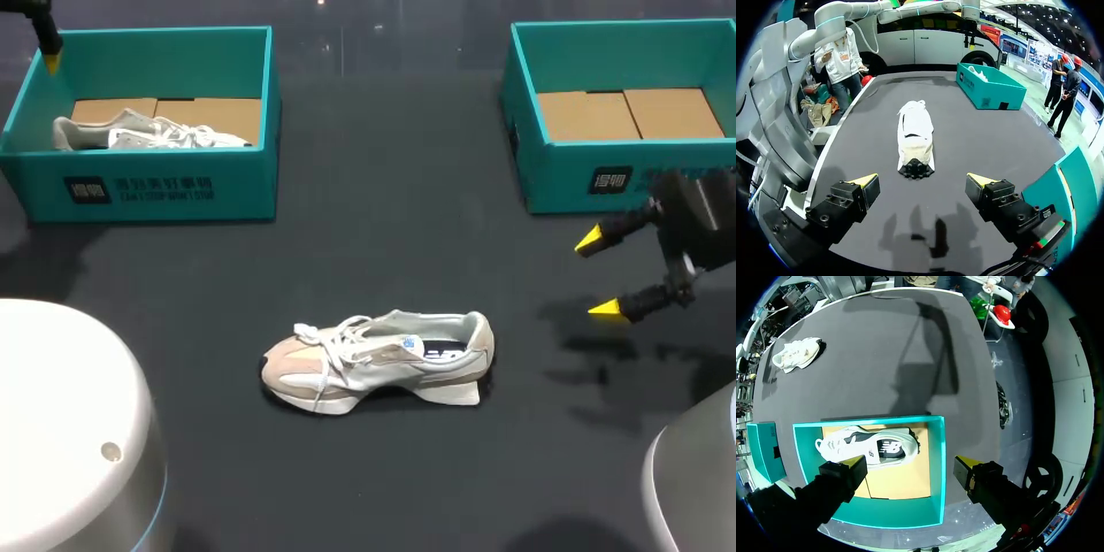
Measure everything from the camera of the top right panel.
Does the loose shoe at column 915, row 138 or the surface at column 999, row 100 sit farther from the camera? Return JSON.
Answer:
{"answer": "surface at column 999, row 100"}
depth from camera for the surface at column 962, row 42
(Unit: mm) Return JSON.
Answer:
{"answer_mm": 2001}
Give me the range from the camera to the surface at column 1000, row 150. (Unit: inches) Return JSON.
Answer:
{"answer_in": 13.3}
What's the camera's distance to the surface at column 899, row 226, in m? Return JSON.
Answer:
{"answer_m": 0.199}
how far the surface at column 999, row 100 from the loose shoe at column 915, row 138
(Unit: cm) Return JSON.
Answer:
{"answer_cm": 47.1}
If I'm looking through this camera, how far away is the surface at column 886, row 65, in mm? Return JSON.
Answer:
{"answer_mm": 2261}
